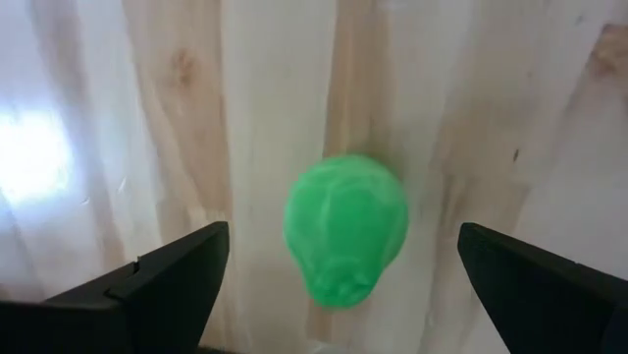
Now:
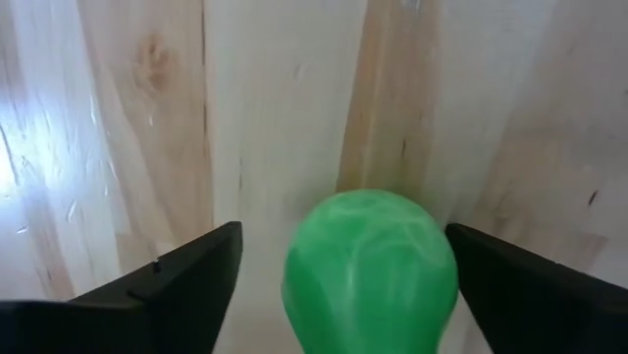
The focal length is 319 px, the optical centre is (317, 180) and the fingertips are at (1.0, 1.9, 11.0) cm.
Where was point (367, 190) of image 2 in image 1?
[345, 156]
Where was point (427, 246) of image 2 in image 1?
[379, 189]
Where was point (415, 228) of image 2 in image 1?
[372, 178]
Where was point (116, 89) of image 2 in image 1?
[155, 90]
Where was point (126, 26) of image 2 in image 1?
[161, 42]
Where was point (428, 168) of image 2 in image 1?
[391, 138]
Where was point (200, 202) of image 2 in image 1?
[220, 174]
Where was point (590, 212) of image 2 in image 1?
[516, 167]
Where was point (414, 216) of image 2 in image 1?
[373, 171]
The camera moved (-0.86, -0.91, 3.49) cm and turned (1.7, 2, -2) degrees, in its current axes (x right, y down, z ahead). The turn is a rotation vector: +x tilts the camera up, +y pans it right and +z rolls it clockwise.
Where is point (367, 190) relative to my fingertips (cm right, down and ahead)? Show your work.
Match in image 1: (345, 156)
Lens distortion: small
With the camera's turn undone = (345, 156) rotated by (-1.7, -2, 2) degrees = (334, 166)
Parallax in x = 334 - 367 = -33 px
Pixels from centre = 334 - 317 = 17 px
Depth = (focal length * move right - pixels from centre * move ahead) / parallax = (319 * (-0.86) - 17 * 3.49) / (-33) = (-274.34 - 59.33) / (-33) = -333.67 / (-33) = 10.1 cm
Right of the camera = (x - centre x) * depth / focal length = (367 - 317) * 10.1 / 319 = 1.6 cm
Down from the camera = (y - centre y) * depth / focal length = (190 - 180) * 10.1 / 319 = 0.3 cm
From the fingertips = (right, down, depth) - fingertips = (1.6, 0.3, 10.1) - (1.0, 1.9, 11.0) = (0.6, -1.6, -0.9) cm
Between the fingers? maybe
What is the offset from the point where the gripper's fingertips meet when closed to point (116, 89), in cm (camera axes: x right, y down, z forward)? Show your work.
Match in image 1: (155, 90)
Lens distortion: small
With the camera's turn undone = (155, 90) rotated by (-1.7, -2, 2) degrees = (145, 93)
Parallax in x = 145 - 116 = 29 px
Pixels from centre = 145 - 317 = -172 px
Depth = (focal length * move right - pixels from centre * move ahead) / parallax = (319 * (-0.86) - (-172) * 3.49) / 29 = (-274.34 - (-600.28)) / 29 = 325.94 / 29 = 11.2 cm
Right of the camera = (x - centre x) * depth / focal length = (116 - 317) * 11.2 / 319 = -7.1 cm
Down from the camera = (y - centre y) * depth / focal length = (89 - 180) * 11.2 / 319 = -3.2 cm
From the fingertips = (right, down, depth) - fingertips = (-7.1, -3.2, 11.2) - (1.0, 1.9, 11.0) = (-8.1, -5.1, 0.2) cm
Between the fingers? no
